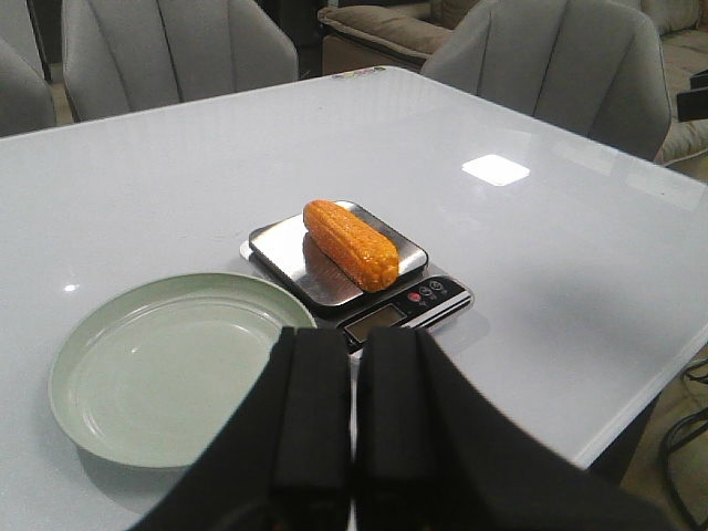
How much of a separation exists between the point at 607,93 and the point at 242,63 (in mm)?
779

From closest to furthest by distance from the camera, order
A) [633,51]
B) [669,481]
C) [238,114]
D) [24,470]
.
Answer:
[24,470] → [238,114] → [633,51] → [669,481]

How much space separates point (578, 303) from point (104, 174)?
23.20 inches

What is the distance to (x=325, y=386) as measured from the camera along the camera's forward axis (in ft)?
0.297

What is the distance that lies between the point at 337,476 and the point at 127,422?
36.5 centimetres

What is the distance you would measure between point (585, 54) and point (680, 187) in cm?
45.6

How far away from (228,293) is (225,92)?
2.836ft

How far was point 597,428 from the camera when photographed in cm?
41.8

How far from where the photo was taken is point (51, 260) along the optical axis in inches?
21.76

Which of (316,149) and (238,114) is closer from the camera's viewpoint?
(316,149)

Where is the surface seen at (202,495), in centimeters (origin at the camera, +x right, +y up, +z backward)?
(-1.8, -3.0, -6.5)

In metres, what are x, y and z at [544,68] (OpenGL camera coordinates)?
(0.406, 0.370, -1.168)

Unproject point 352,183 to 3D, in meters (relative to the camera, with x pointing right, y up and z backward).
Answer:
(-0.003, 0.078, -0.726)

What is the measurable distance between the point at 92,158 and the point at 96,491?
1.690ft

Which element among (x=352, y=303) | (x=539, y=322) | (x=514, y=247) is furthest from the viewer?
(x=514, y=247)

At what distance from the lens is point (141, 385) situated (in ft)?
1.359

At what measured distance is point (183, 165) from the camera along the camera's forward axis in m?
0.742

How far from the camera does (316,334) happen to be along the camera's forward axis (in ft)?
0.353

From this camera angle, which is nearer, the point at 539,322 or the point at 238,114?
the point at 539,322

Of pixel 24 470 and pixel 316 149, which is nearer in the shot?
pixel 24 470

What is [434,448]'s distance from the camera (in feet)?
0.266

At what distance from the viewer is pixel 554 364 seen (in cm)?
47.1

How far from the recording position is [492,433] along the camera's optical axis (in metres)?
0.075
